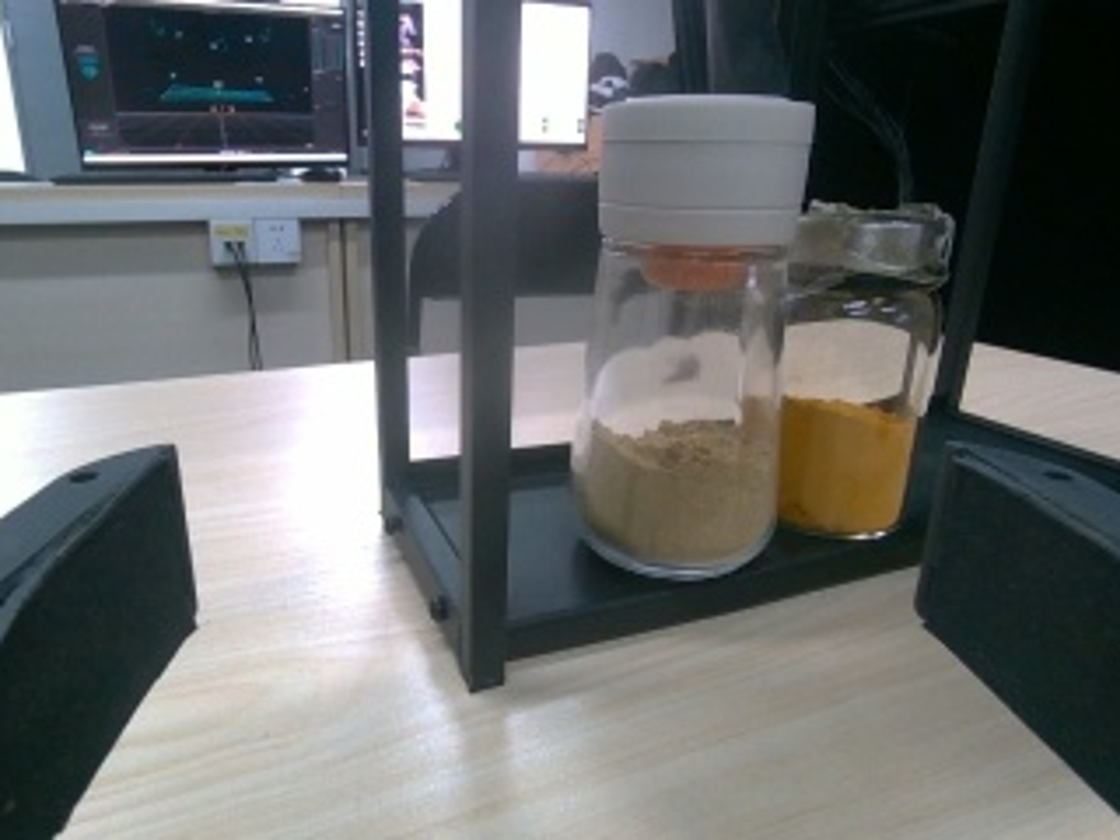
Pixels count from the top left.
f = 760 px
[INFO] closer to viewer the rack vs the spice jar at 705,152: the spice jar
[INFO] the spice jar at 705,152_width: 6.0cm
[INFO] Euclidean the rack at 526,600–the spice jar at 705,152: 15.1cm
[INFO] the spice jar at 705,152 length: 14.9cm
